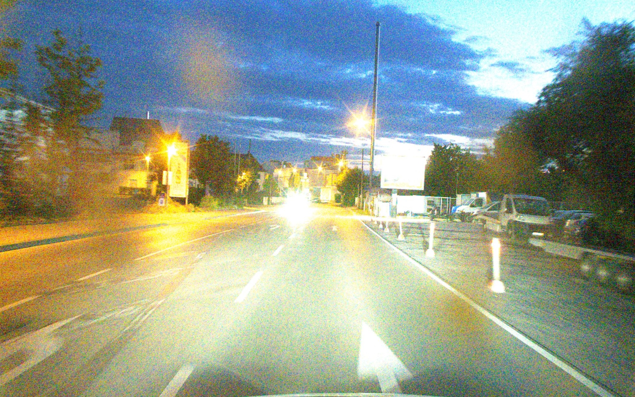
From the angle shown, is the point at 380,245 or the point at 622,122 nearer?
the point at 622,122

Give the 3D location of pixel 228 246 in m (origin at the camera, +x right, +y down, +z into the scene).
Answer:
(-2.80, 1.45, 15.80)

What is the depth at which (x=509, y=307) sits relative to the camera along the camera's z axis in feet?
25.6

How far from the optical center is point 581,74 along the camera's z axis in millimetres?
15707

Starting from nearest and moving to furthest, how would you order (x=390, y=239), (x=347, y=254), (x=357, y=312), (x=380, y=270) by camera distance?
(x=357, y=312), (x=380, y=270), (x=347, y=254), (x=390, y=239)

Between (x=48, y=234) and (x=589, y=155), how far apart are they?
16.7m

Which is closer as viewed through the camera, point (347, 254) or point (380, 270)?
point (380, 270)

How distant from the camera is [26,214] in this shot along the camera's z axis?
1999 cm

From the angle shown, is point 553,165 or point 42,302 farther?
point 553,165

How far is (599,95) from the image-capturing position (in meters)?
15.4

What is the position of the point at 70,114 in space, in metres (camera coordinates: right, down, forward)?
(-10.28, -3.13, 21.74)

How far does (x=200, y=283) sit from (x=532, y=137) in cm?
1727

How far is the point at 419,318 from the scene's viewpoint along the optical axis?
22.6ft

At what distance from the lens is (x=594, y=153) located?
1556 cm

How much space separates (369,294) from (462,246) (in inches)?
427

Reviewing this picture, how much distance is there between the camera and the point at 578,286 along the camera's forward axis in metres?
10.2

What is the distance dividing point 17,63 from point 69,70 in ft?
17.6

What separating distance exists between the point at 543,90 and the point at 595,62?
2.27 meters

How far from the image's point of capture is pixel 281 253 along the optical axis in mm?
14080

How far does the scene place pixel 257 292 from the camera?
27.5 ft

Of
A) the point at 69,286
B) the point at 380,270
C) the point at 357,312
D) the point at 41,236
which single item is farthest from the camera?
the point at 41,236

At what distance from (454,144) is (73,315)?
7579 cm

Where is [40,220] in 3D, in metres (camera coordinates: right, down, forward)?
(-10.46, 0.91, 19.79)
